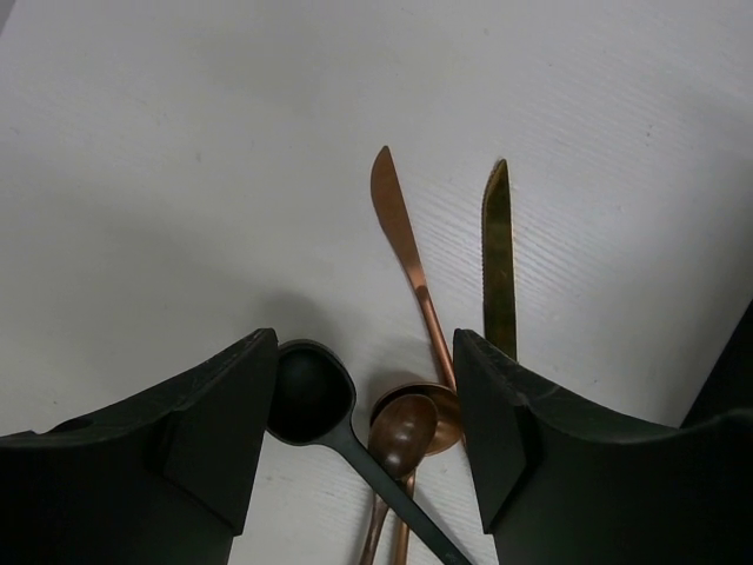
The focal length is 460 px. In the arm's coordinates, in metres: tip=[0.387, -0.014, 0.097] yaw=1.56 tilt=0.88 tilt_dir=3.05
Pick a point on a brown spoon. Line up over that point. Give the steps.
Brown spoon: pixel (404, 429)
Going straight down, the gripper lands at: (352, 318)
Gap right in the picture ≈ 0.023 m
Gap up in the picture ≈ -0.051 m
Picture right, in the arm's axes = (cos(yaw), sin(yaw)) = (cos(1.56), sin(1.56)) = (0.011, 1.000)
Picture up, in the arm's axes = (-sin(yaw), cos(yaw)) = (-1.000, 0.011)
Move = gap right × picture right + gap up × picture up = 0.023 × (0.011, 1.000) + (-0.051) × (-1.000, 0.011) = (0.051, 0.022) m
New position = tip + move = (0.387, -0.014) + (0.051, 0.022) = (0.438, 0.008) m
Distance to move = √(0.051² + 0.022²) = 0.056 m
Lined up already (within 0.02 m)? 0.056 ≥ 0.02, so no
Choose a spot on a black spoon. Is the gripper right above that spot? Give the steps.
Black spoon: pixel (314, 391)
Going straight down, the gripper lands at: (352, 318)
Gap right in the picture ≈ -0.019 m
Gap up in the picture ≈ -0.032 m
Picture right, in the arm's axes = (cos(yaw), sin(yaw)) = (cos(1.56), sin(1.56)) = (0.011, 1.000)
Picture up, in the arm's axes = (-sin(yaw), cos(yaw)) = (-1.000, 0.011)
Move = gap right × picture right + gap up × picture up = -0.019 × (0.011, 1.000) + (-0.032) × (-1.000, 0.011) = (0.032, -0.019) m
New position = tip + move = (0.387, -0.014) + (0.032, -0.019) = (0.419, -0.033) m
Distance to move = √(0.032² + (-0.019)²) = 0.037 m
Lined up (within 0.02 m)? 0.037 ≥ 0.02, so no
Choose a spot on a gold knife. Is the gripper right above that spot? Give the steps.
Gold knife: pixel (500, 330)
Going straight down, the gripper lands at: (352, 318)
Gap right in the picture ≈ 0.076 m
Gap up in the picture ≈ -0.007 m
Picture right, in the arm's axes = (cos(yaw), sin(yaw)) = (cos(1.56), sin(1.56)) = (0.011, 1.000)
Picture up, in the arm's axes = (-sin(yaw), cos(yaw)) = (-1.000, 0.011)
Move = gap right × picture right + gap up × picture up = 0.076 × (0.011, 1.000) + (-0.007) × (-1.000, 0.011) = (0.008, 0.076) m
New position = tip + move = (0.387, -0.014) + (0.008, 0.076) = (0.395, 0.062) m
Distance to move = √(0.008² + 0.076²) = 0.076 m
Lined up (within 0.02 m)? 0.076 ≥ 0.02, so no
